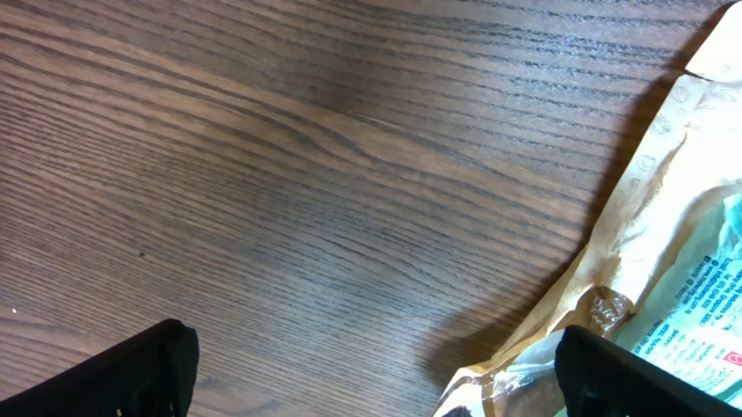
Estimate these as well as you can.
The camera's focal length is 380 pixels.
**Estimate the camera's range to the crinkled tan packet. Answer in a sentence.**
It's about 137 mm away.

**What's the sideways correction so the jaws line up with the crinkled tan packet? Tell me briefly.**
Around 115 mm right.

